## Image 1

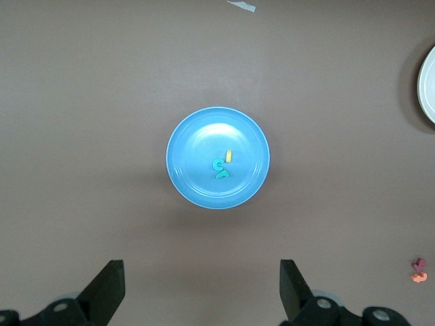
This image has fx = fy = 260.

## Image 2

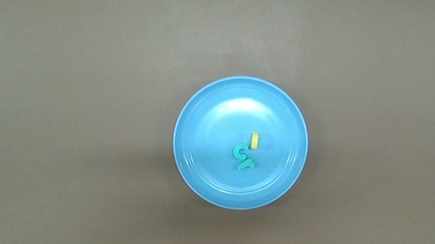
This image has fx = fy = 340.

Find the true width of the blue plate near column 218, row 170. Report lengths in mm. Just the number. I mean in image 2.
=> 198
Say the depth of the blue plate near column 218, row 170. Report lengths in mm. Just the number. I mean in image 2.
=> 523
